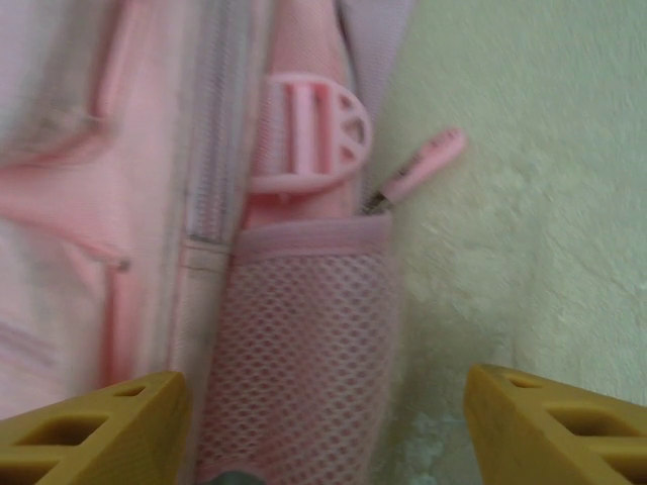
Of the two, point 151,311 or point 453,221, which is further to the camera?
point 453,221

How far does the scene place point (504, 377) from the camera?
0.082 metres

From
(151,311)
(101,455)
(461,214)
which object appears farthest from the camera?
(461,214)

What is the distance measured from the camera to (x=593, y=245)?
0.108 m

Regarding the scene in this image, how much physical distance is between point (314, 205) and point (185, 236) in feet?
0.121

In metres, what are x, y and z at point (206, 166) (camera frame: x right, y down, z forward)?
(-0.029, -0.019, 0.102)

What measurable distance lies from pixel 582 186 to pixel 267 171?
0.089m

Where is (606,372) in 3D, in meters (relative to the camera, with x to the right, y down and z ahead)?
(0.078, 0.036, 0.106)

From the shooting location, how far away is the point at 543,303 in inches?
4.46

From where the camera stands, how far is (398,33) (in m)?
0.135

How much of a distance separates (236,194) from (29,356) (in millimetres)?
67

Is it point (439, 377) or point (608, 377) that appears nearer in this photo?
point (608, 377)

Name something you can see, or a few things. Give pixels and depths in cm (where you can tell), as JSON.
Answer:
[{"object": "worktop", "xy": [526, 253], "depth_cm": 11.6}, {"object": "moulded plastic strap buckle", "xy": [308, 136], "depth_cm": 11.2}, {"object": "mesh side pocket", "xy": [303, 333]}]

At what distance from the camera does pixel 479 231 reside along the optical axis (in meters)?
0.122

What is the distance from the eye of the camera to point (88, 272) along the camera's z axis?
0.104 metres

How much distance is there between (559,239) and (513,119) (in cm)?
3.8

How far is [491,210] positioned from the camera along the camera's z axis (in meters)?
0.120

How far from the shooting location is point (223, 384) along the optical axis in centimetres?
10.3
